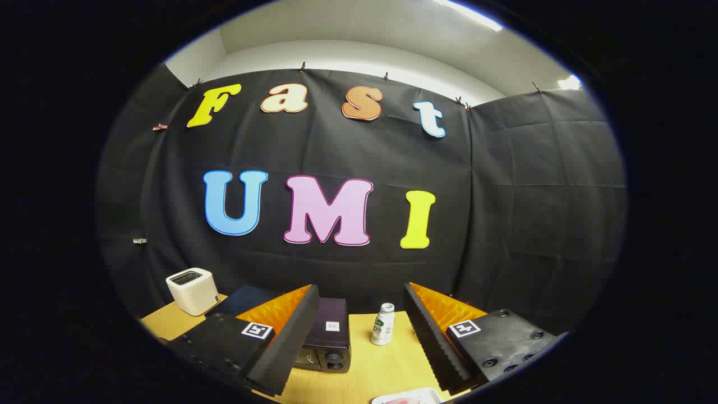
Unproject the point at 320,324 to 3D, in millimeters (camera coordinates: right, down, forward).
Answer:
(-103, 313, 345)

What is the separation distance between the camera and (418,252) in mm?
853

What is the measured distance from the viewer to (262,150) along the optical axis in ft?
2.205

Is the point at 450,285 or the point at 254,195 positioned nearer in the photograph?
the point at 254,195

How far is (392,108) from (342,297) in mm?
1104

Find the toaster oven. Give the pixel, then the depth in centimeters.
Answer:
[328,336], 29.4 centimeters

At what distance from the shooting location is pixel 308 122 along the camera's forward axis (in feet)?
2.354

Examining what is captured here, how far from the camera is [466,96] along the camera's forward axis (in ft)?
3.184

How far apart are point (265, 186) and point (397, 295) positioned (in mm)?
853

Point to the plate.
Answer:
(406, 398)

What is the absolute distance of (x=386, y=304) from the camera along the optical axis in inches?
18.36

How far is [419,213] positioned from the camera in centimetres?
85.1

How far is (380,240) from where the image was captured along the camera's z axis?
80.3 centimetres

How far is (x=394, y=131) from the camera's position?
81.9 cm

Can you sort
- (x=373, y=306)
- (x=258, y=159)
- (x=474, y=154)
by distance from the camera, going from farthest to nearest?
(x=474, y=154)
(x=373, y=306)
(x=258, y=159)

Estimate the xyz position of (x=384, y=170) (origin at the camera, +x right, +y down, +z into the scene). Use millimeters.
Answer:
(92, -201, 805)

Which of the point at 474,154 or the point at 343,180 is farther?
the point at 474,154

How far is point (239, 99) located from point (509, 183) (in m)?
1.539

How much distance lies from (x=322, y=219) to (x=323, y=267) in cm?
24.0
